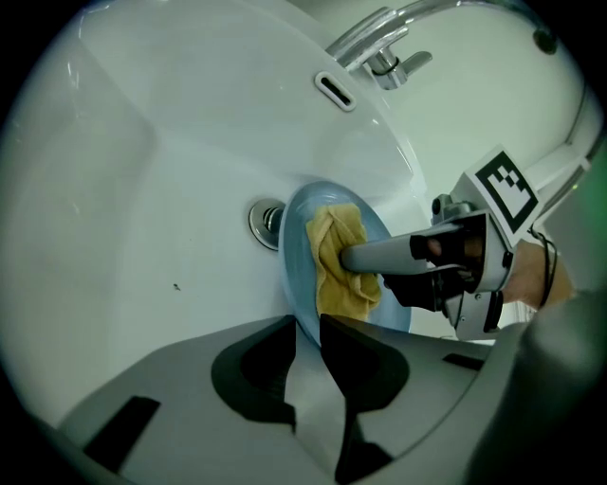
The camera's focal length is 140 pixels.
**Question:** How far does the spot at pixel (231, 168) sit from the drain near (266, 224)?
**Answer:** Approx. 6.9 cm.

